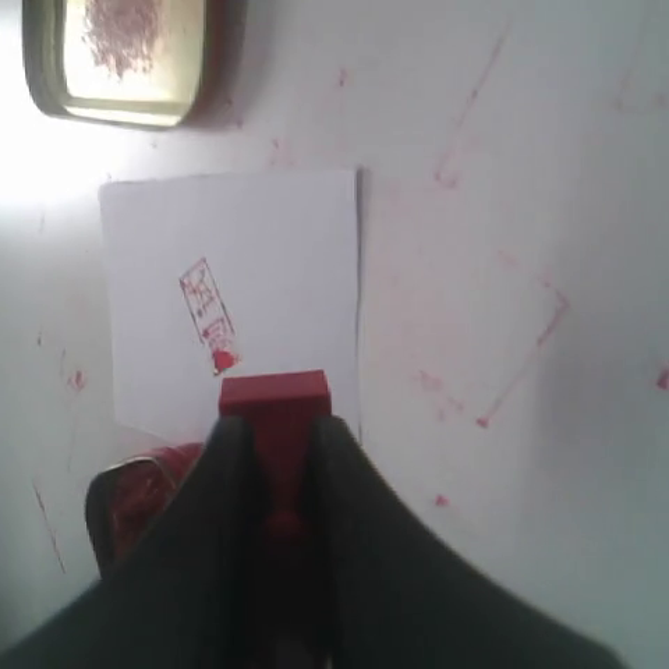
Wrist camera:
Q: Please tell me how long the red stamp seen at column 206, row 310 is. Report lengths in cm. No need to be exact. Return JSON.
A: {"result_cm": 4}
Q: What's the length of the vector from the paper seen at column 232, row 271 to the red stamp seen at column 206, row 310? Report lengths in cm. No need to be exact. Return JSON.
A: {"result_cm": 2}
